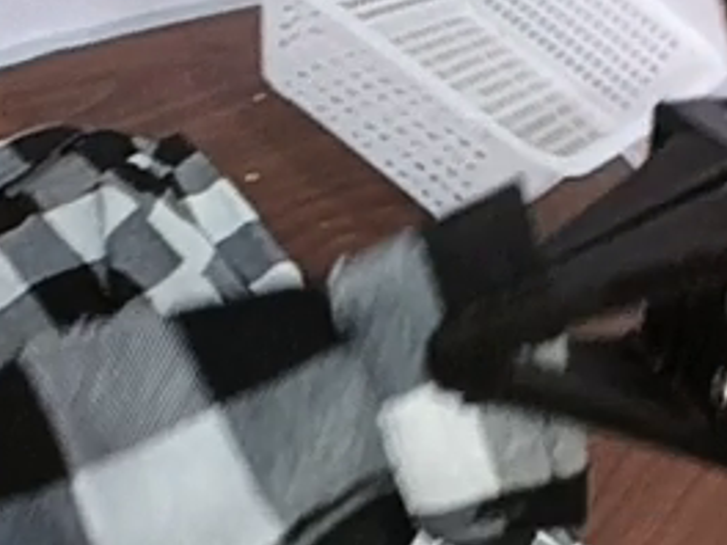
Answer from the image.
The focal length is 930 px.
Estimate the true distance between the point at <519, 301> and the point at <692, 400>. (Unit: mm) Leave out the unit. 48
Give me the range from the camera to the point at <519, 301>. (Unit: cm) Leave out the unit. 17.8
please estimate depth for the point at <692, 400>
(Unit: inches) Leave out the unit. 7.5
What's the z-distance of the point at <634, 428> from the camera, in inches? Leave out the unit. 7.4
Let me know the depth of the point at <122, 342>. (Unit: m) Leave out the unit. 0.191
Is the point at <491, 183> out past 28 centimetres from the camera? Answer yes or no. Yes
